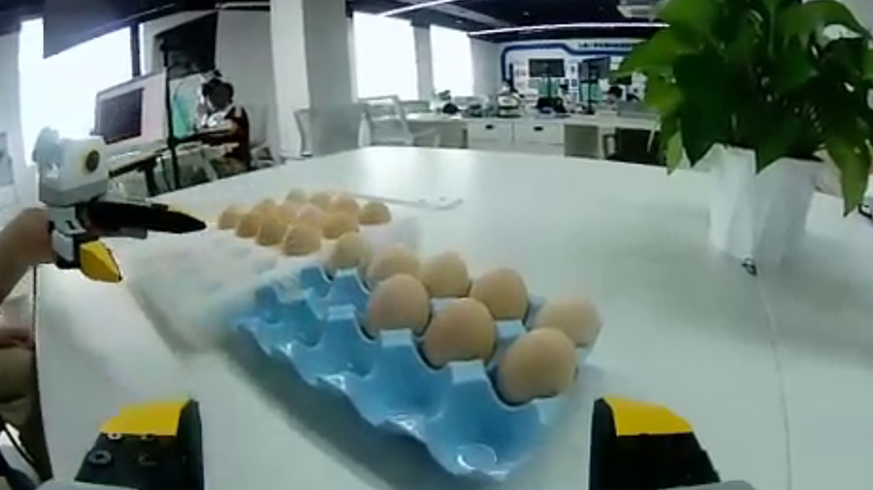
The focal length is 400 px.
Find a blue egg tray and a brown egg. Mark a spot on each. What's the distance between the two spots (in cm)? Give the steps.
Blue egg tray: pixel (304, 323), depth ≈ 26.2 cm
Brown egg: pixel (500, 289), depth ≈ 24.2 cm
Difference across the image ≈ 13.2 cm
Depth difference = 26.2 - 24.2 = 2.0 cm
Straight-line distance = √(difference across the image² + depth difference²) = √(13.2² + 2.0²) = 13.4 cm
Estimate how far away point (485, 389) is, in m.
0.178
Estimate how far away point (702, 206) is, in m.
0.530
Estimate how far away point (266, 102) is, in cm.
488.1
